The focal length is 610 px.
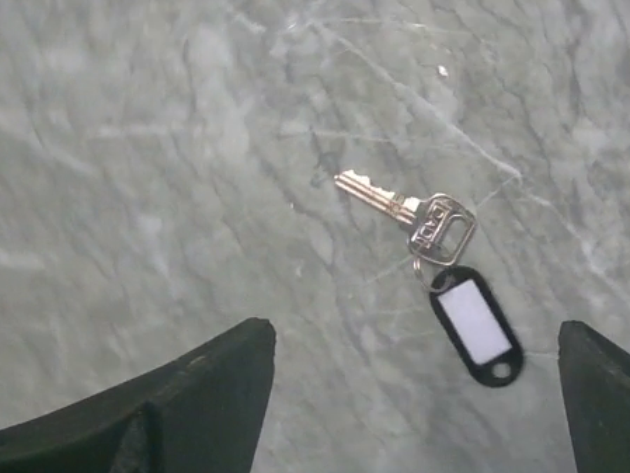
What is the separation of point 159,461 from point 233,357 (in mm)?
33

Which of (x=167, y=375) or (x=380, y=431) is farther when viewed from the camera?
(x=380, y=431)

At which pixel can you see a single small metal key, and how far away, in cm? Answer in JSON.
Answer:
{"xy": [396, 205], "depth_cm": 22.2}

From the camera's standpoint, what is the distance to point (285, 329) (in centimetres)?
23.3

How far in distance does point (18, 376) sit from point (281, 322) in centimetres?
10.4

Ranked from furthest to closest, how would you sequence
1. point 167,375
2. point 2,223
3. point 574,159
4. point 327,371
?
point 2,223 → point 327,371 → point 574,159 → point 167,375

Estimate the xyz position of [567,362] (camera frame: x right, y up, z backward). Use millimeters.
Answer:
(58, -29, -133)

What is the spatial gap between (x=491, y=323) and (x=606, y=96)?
3.63 inches

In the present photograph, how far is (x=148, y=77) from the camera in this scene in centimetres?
23.9

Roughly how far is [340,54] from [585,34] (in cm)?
8.9

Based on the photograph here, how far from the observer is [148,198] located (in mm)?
241

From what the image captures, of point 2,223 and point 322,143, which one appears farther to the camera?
point 2,223

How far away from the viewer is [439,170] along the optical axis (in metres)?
0.218

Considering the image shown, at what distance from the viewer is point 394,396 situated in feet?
0.738

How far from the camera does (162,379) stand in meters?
0.109

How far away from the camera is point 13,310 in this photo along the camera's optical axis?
0.254m

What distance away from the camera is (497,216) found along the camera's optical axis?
0.215 m

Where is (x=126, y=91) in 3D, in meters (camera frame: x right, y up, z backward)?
(-0.067, 0.052, -0.241)
